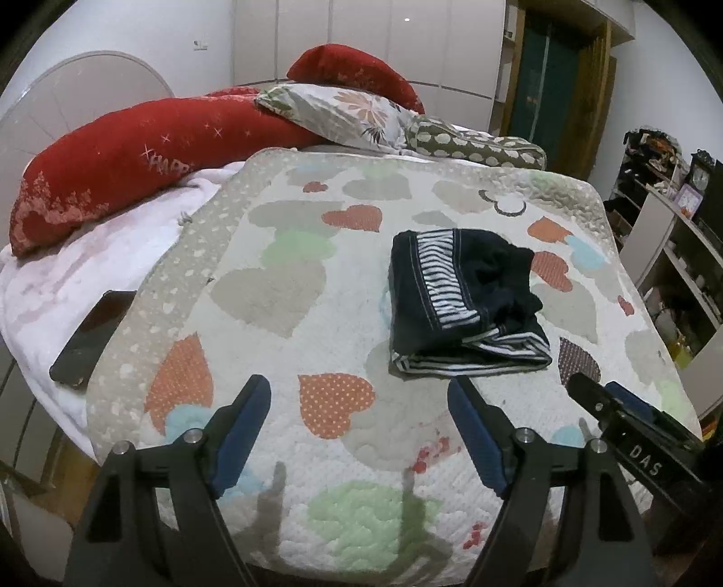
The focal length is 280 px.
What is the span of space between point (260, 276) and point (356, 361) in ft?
0.500

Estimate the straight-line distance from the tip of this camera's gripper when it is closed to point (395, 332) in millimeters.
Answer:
95

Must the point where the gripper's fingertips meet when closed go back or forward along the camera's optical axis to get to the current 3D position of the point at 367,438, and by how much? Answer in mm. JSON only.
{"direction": "forward", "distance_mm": 55}

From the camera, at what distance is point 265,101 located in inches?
21.29

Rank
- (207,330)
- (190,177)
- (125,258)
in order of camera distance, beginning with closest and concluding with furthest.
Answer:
(207,330) < (125,258) < (190,177)

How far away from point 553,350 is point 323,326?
0.793ft

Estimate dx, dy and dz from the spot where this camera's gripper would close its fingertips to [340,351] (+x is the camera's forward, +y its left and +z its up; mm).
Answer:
(105, 16, -7)

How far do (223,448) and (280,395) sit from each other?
139 mm

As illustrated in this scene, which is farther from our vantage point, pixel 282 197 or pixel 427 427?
pixel 282 197

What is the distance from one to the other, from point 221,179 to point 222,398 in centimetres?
50.9

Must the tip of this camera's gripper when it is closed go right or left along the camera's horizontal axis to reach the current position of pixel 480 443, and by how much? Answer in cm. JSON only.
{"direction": "right", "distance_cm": 4.2}

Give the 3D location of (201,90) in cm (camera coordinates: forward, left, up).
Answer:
(125.8, 109.7, 148.5)

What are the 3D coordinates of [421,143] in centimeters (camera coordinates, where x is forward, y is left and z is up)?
(64.4, -16.8, 43.1)

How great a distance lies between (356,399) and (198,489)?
0.533 feet

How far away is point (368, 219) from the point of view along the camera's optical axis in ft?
1.294

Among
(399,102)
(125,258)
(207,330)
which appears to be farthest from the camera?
(399,102)

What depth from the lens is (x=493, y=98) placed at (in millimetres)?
1486

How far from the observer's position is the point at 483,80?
1.394m

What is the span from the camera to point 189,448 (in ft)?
0.210

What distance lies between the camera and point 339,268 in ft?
1.023

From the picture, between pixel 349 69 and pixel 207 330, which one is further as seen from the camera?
pixel 349 69

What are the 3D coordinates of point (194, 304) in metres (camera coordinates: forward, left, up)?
(0.262, 0.178, -0.001)

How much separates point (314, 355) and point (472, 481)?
0.165m

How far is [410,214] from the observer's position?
40.9 centimetres

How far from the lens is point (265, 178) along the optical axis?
49.1cm

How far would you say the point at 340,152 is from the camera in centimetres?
65.1

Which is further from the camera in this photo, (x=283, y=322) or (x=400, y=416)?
(x=283, y=322)
